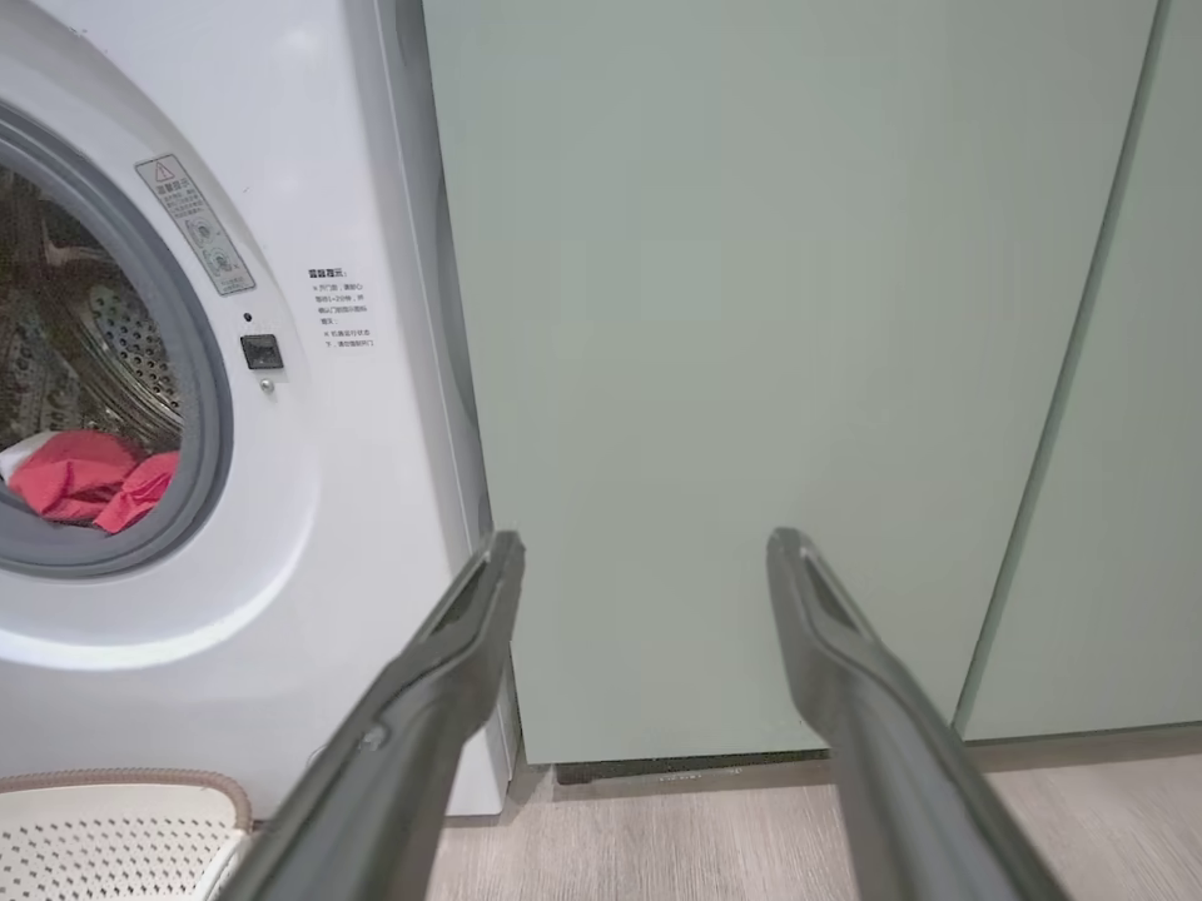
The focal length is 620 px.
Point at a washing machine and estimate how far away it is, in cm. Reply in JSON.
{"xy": [148, 270], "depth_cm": 38.0}
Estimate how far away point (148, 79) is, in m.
0.319
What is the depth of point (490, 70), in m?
0.338
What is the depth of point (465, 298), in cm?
39.5
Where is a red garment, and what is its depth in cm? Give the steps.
Pixel: (65, 479)
Edge pixels: (37, 512), (113, 436)
Span in the image = sqrt((113 - 37)^2 + (512 - 436)^2) = 107 px
Actual span: about 8.6 cm
Depth = focal length * actual span / span in the image = 620 * 8.6 / 107 = 49.8 cm
